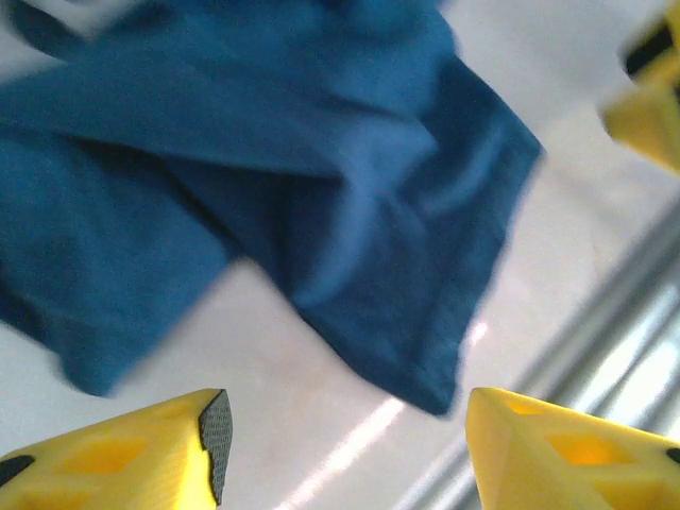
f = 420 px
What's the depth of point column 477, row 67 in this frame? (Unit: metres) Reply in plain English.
It's roughly 0.243m from the lens.
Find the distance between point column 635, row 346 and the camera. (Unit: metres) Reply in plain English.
The camera is 0.232m from point column 635, row 346.
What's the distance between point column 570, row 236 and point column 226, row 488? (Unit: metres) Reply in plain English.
About 0.218m apart.
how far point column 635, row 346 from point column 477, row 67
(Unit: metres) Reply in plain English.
The distance is about 0.183m.
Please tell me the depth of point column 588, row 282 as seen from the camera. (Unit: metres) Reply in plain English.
Estimated at 0.235m.
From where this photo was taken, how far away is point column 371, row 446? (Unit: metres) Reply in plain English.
Roughly 0.186m from the viewpoint.
